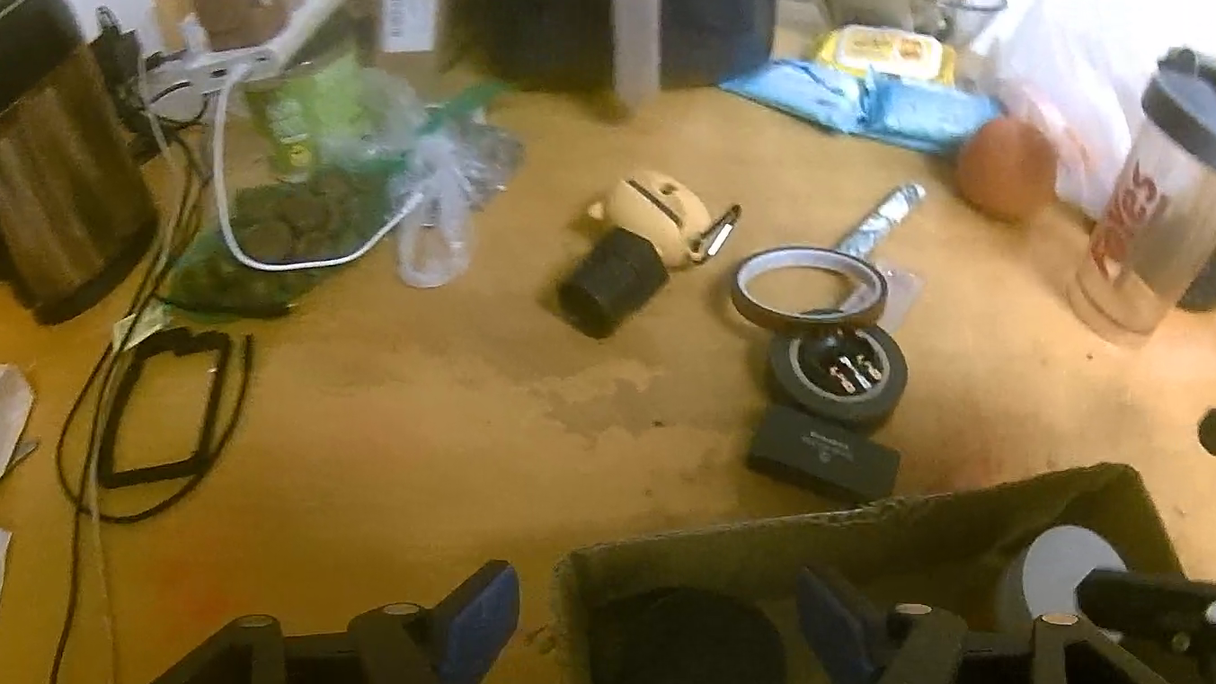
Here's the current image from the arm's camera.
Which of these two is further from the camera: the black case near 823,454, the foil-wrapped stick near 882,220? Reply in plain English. In this photo, of the black case near 823,454 and the foil-wrapped stick near 882,220, the more distant one is the foil-wrapped stick.
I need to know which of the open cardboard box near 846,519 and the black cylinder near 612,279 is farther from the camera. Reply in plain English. Comparing the black cylinder near 612,279 and the open cardboard box near 846,519, the more distant object is the black cylinder.
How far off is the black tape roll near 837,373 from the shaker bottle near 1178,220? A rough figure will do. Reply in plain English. distance from the shaker bottle near 1178,220 to the black tape roll near 837,373 is roughly 0.23m
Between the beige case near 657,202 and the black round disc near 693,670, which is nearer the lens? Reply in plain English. Checking the black round disc near 693,670 against the beige case near 657,202, the one with less depth is the black round disc.
